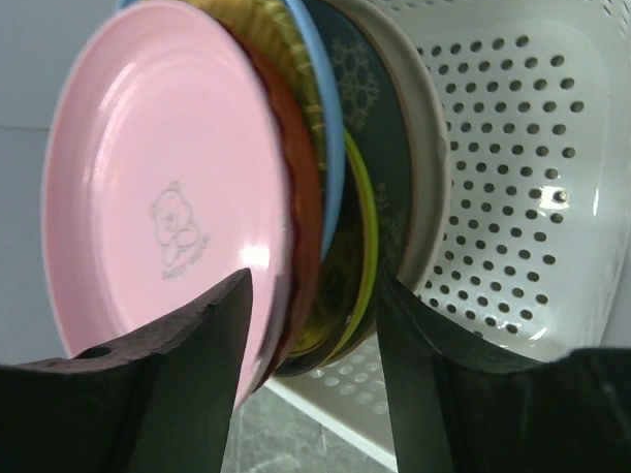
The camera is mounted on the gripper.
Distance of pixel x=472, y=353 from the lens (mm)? 75
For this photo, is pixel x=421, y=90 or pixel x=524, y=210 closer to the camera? pixel x=421, y=90
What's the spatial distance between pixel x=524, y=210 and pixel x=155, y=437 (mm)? 199
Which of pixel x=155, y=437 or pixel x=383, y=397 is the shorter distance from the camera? pixel x=155, y=437
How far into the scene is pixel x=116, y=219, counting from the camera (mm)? 238
